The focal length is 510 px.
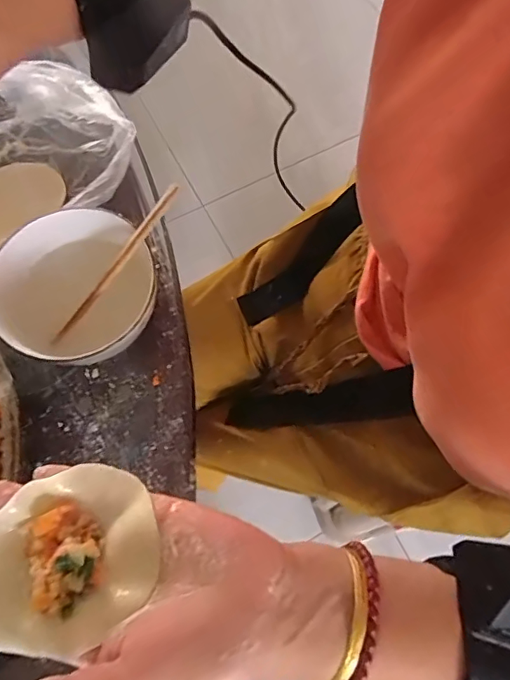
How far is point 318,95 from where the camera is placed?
4.128 ft

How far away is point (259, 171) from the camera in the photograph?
4.195ft

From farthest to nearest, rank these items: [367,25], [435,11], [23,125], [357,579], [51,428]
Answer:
[367,25] → [23,125] → [51,428] → [357,579] → [435,11]

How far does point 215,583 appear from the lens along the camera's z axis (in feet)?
0.75

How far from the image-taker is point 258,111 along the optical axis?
3.943 feet

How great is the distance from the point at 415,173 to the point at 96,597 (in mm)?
237

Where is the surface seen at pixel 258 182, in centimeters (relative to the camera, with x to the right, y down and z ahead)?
(0.8, -41.2, 129.5)

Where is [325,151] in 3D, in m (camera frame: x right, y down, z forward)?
(0.186, -0.496, 1.296)

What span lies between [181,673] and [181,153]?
114.2cm

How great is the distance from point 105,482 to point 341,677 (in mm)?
134

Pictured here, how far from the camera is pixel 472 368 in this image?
8.69 inches

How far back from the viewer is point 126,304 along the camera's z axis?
0.36 metres

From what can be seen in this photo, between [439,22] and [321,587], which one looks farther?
[321,587]

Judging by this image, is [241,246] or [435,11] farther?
[241,246]

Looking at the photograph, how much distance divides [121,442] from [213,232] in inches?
39.70

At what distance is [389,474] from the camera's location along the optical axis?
1.334 feet

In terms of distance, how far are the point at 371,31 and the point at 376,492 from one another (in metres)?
1.23

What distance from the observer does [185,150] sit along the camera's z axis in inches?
46.61

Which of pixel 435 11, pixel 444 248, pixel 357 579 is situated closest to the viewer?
pixel 435 11

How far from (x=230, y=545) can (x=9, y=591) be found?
0.10m

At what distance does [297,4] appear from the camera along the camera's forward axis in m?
1.13

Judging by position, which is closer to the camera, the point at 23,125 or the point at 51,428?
the point at 51,428

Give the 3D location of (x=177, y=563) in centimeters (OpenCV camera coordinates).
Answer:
(-3.5, 10.0, 24.0)
